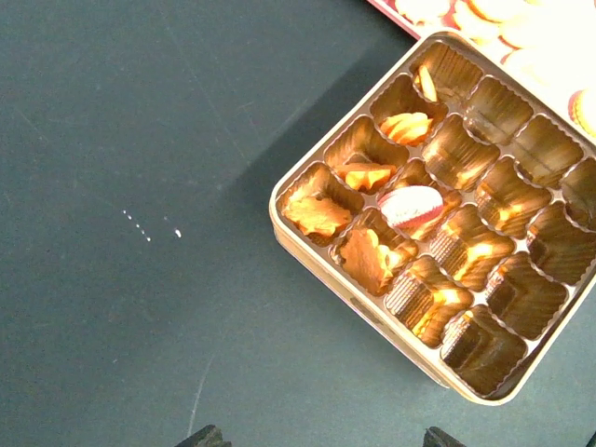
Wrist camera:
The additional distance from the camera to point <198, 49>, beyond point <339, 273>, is 9.1 centimetres.
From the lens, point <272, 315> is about 27.9 centimetres away.
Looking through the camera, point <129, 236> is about 29.0 centimetres away.
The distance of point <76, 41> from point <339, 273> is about 27.3 centimetres.
